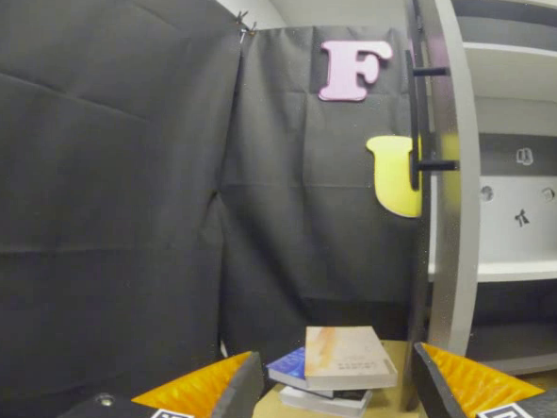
What distance is the spot at pixel 339,11 from the camera at in cm?
229.1 cm

Report the depth value at the spot at pixel 368,216. [cm]
85.9 cm

From the camera's point of view, is the spot at pixel 450,38 more than 10 cm away? Write 1 for yes and 0 for no.
1

The spot at pixel 311,32 farther than the spot at pixel 108,57 by in cm?
40.7 cm

The spot at pixel 361,20 and the spot at pixel 199,142: which one is nearer to the camera?
the spot at pixel 199,142

What's the spatial distance between the spot at pixel 361,20 and the spot at pixel 199,142 in cm?
259.7 cm

